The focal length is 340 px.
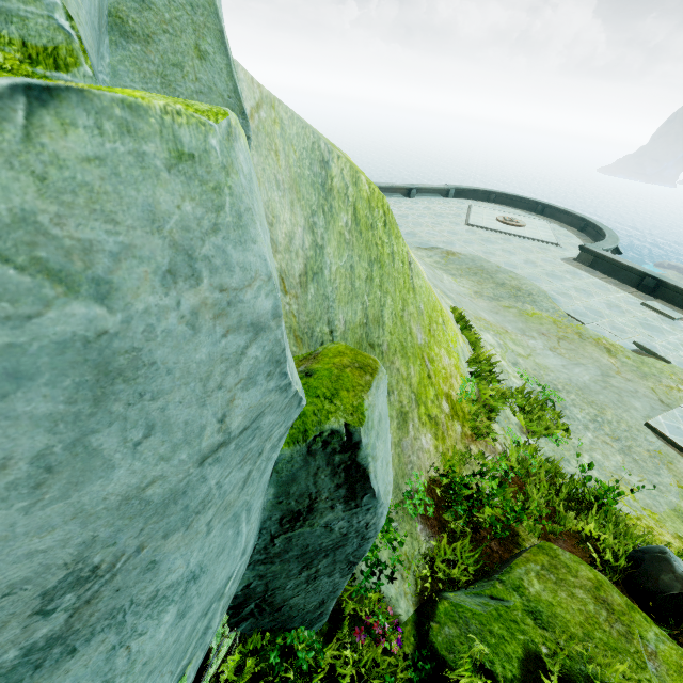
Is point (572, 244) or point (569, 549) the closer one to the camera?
point (569, 549)

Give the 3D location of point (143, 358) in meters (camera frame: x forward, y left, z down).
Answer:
(0.87, 0.51, 0.04)

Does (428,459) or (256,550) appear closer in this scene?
(256,550)

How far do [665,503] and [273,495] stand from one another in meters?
7.74

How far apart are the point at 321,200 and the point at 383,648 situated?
4881mm

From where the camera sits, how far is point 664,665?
3.44 metres

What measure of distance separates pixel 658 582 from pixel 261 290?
5.62m

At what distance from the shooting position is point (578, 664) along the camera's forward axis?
3.31 m

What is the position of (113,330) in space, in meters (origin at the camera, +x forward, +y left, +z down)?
(0.79, 0.52, -0.03)

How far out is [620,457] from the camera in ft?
23.2

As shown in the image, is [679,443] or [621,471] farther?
[679,443]

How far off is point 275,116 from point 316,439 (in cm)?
292

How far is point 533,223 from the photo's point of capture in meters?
23.8

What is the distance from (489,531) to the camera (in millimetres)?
4875

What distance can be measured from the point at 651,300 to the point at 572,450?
13.2 metres

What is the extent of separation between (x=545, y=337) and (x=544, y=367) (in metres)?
1.79

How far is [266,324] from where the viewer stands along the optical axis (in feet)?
3.86

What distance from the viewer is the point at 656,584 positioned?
391 cm

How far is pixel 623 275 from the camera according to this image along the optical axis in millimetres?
17016

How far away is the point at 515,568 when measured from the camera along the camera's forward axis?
4.19m

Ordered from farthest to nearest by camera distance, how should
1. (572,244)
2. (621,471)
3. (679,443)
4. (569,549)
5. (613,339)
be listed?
(572,244), (613,339), (679,443), (621,471), (569,549)

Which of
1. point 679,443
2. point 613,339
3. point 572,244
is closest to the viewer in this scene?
point 679,443

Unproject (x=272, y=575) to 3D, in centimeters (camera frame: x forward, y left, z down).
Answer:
(276, 56, 190)
